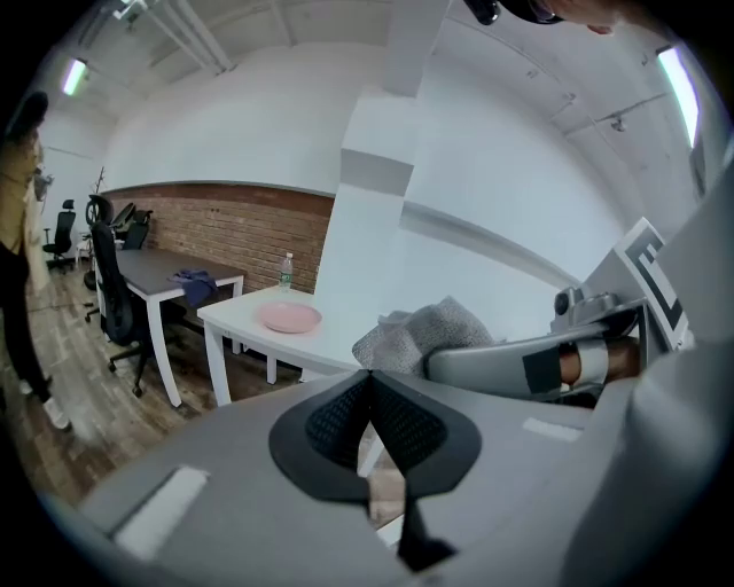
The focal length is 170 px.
From the viewpoint of this photo, point (x=298, y=225) is 1178 mm away.
Going straight from point (x=268, y=386) to point (x=476, y=334) covers 1464 mm.
The distance of point (x=494, y=264) from point (x=439, y=167) is about 871 mm.
The real-world distance between point (x=298, y=225) and point (x=437, y=322) is approximately 1313 mm.
Given point (x=494, y=264) and point (x=268, y=386), the farther one from the lens is point (x=494, y=264).
The estimated depth of point (x=476, y=334) from the camera is 99 mm.
Seen from the camera, point (x=439, y=167) lies at a depth of 969 mm.
